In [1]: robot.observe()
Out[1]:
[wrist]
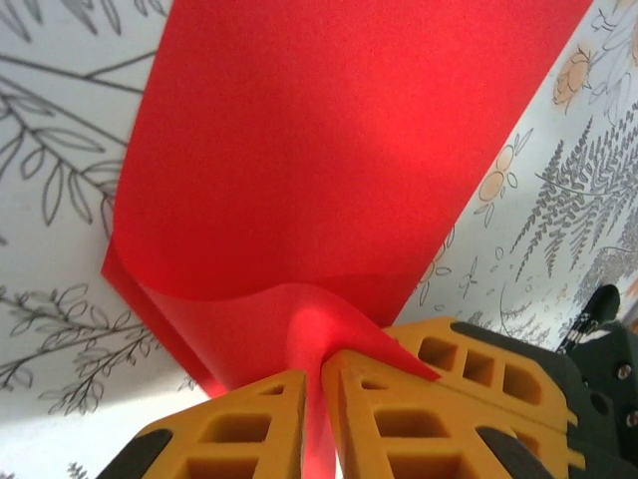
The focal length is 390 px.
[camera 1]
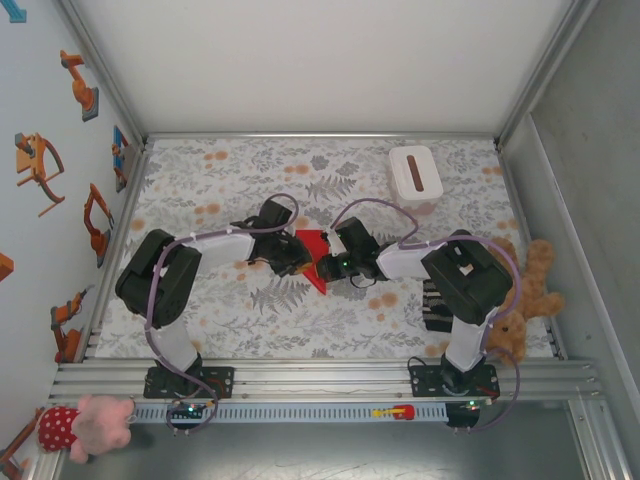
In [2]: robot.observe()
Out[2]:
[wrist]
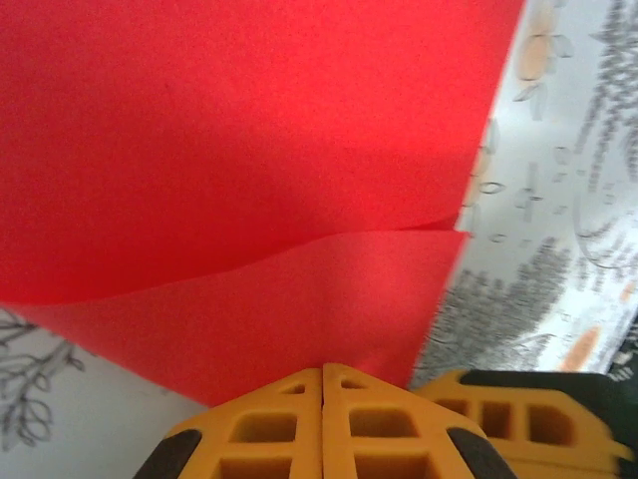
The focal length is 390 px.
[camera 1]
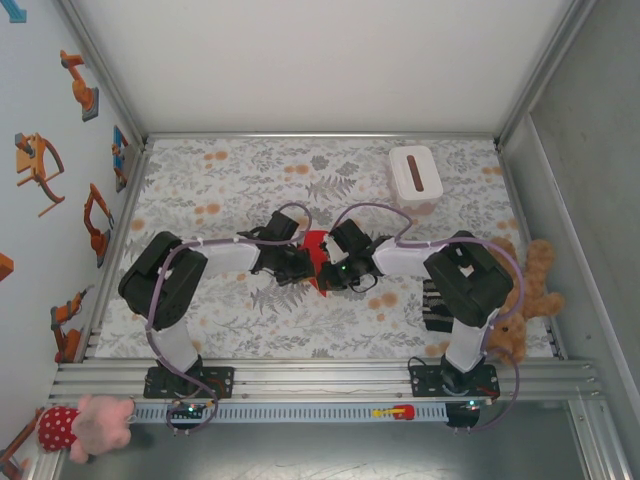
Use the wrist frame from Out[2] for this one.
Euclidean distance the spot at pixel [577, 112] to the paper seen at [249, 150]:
11 centimetres
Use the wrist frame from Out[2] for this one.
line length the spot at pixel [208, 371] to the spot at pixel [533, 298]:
14 centimetres
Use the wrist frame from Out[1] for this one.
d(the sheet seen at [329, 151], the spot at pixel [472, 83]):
5 centimetres
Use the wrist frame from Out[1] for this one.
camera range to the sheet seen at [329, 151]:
9 centimetres
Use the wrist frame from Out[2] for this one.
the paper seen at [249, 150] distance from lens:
6 centimetres
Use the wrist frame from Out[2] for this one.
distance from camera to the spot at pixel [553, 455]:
9 centimetres
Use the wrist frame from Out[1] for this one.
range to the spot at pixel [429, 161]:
11 centimetres
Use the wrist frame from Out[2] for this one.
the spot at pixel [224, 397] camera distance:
8 centimetres
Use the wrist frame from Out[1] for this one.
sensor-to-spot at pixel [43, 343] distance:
7 centimetres
